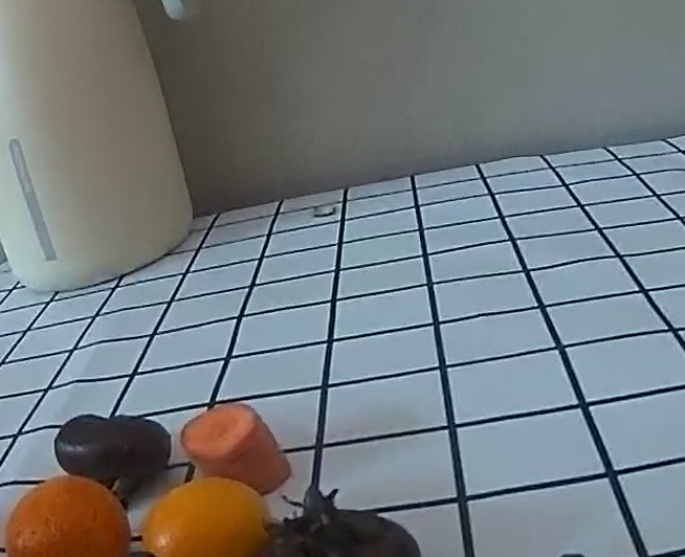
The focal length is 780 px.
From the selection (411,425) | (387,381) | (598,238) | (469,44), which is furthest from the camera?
(469,44)

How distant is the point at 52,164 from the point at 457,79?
0.910 feet

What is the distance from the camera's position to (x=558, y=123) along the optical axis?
0.544m

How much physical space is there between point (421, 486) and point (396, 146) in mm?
358

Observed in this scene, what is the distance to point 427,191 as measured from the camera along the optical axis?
505 mm

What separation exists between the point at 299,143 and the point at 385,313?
23.9 centimetres

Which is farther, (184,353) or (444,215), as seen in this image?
(444,215)

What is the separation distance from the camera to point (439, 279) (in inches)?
14.86

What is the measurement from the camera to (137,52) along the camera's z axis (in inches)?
18.26

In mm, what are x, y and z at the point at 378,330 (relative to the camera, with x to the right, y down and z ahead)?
(16, 22, 339)

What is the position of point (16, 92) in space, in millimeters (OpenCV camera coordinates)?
(-192, -114, 428)

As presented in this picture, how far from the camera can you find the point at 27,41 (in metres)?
0.420

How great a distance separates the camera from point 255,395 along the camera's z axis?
311 millimetres

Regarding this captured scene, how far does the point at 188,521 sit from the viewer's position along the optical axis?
0.653ft

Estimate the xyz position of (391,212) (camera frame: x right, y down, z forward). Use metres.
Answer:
(0.030, -0.042, 0.485)

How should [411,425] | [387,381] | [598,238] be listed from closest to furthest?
1. [411,425]
2. [387,381]
3. [598,238]

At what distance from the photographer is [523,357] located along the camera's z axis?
0.294 meters

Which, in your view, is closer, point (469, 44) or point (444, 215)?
point (444, 215)

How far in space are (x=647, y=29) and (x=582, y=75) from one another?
6.1 centimetres

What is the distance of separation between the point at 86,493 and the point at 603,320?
21.0 cm

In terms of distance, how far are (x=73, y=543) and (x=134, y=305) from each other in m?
0.239

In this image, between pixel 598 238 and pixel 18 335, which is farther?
pixel 18 335

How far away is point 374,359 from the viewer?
1.037 ft
